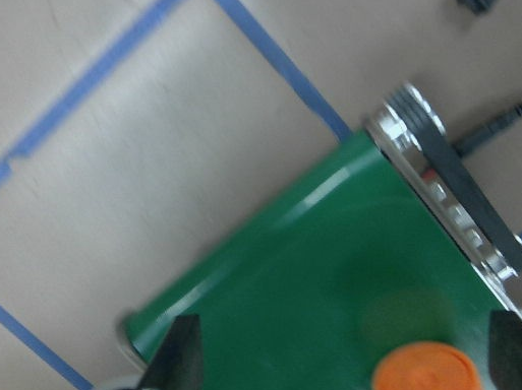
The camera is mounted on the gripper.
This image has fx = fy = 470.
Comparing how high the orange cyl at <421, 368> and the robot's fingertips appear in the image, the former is lower.
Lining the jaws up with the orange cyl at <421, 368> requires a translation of 44 mm right and 53 mm down.
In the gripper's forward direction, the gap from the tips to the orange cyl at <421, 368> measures 61 mm.
